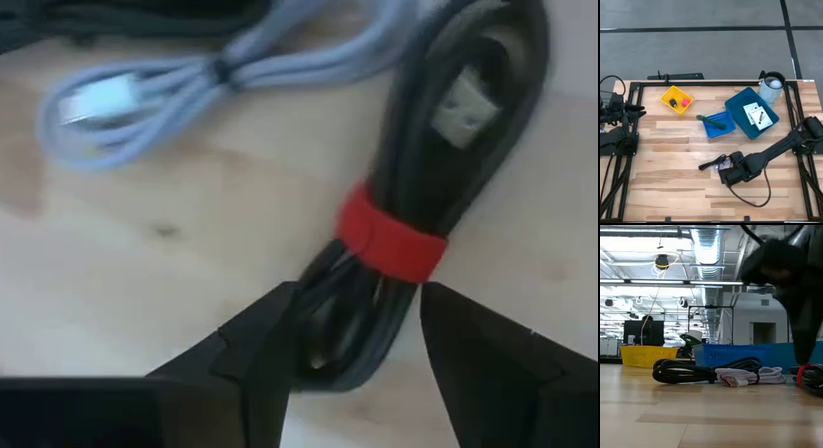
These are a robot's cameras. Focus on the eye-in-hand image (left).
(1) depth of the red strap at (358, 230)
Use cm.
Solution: 11.0 cm
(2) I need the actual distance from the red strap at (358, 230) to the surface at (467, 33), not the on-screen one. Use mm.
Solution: 59 mm
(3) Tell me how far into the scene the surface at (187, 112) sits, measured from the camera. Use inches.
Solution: 4.8 in
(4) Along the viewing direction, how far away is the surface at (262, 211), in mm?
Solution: 139 mm
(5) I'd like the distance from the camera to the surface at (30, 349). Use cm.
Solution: 17.9 cm
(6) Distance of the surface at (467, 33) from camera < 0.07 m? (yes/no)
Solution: no
